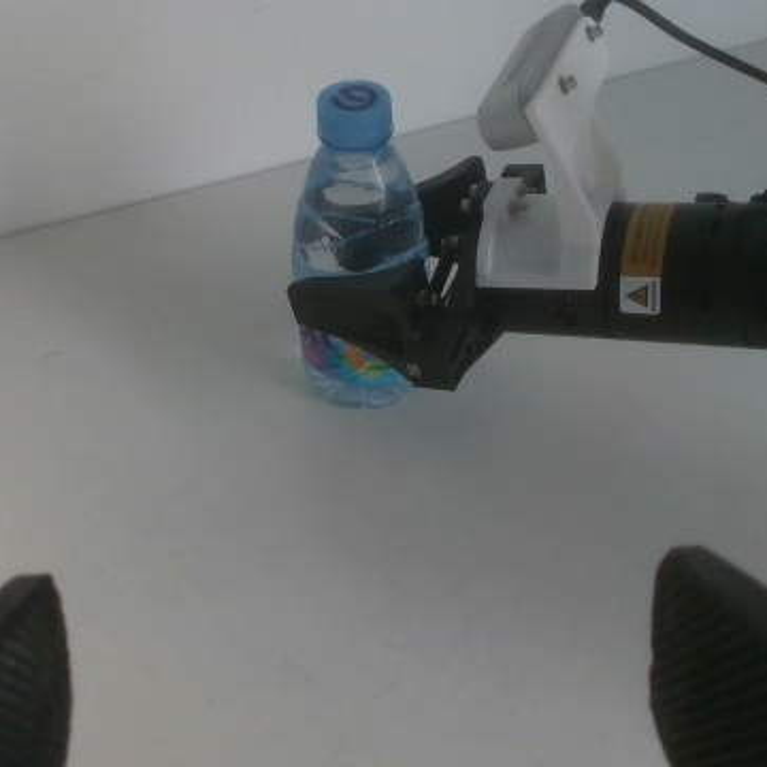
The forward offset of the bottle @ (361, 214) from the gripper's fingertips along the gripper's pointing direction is 31.5 cm.
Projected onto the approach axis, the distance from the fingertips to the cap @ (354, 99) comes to 31.3 cm.
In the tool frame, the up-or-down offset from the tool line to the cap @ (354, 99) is 3.9 cm up.
